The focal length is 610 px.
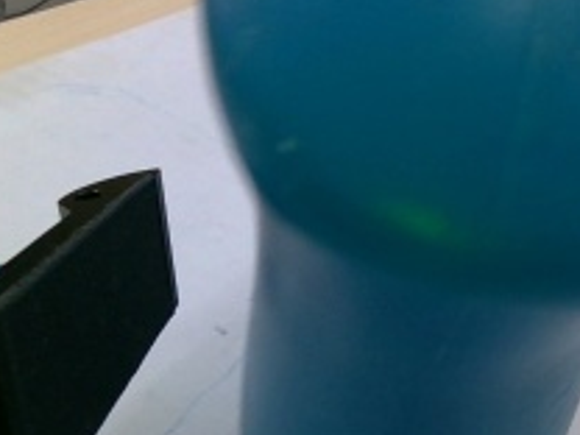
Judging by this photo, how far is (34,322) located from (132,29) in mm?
321

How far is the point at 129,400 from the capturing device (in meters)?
0.19

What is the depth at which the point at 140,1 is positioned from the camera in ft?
1.43

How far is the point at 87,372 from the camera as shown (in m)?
0.08

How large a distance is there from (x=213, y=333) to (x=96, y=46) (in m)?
0.21

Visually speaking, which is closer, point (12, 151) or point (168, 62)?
point (12, 151)

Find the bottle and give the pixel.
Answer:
(506,126)

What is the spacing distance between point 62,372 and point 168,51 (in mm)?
293

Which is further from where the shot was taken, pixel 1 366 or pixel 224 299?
pixel 224 299

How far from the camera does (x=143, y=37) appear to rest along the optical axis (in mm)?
356

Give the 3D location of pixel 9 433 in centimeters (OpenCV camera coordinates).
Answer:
(-2.8, 2.2, 6.9)

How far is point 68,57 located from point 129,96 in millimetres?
51

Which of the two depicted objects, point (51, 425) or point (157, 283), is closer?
point (51, 425)

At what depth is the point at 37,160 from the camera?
270 mm

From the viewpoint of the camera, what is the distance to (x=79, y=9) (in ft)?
1.39

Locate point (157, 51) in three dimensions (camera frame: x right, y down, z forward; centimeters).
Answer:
(-7.1, -9.1, 34.5)

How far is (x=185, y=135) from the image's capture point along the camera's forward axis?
286mm

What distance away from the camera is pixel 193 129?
290mm
